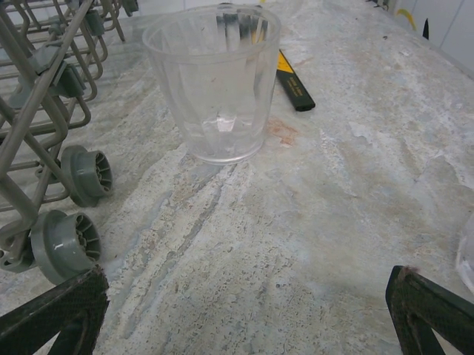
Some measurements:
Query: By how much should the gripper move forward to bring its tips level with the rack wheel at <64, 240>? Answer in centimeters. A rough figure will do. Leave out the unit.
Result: 3
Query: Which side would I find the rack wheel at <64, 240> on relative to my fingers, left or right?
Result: left
